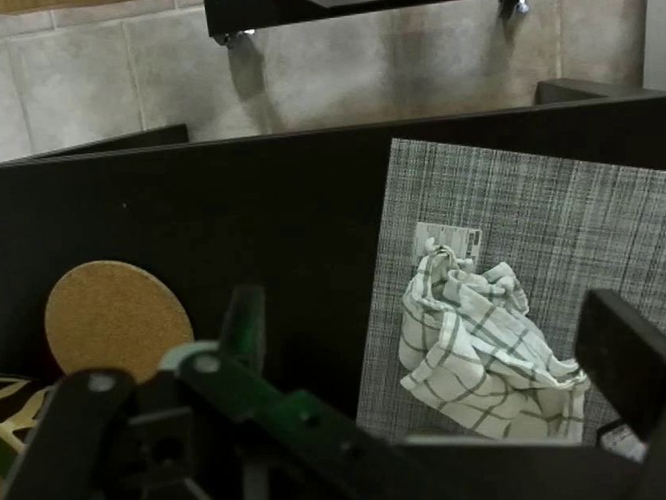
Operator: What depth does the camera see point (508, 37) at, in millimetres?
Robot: 1217 mm
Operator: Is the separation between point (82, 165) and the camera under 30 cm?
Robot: Nope
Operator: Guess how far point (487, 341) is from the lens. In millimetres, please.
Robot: 511 mm
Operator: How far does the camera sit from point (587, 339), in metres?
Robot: 0.159 m
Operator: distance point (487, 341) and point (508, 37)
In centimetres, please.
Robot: 90.2 cm
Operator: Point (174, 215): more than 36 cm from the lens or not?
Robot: Yep
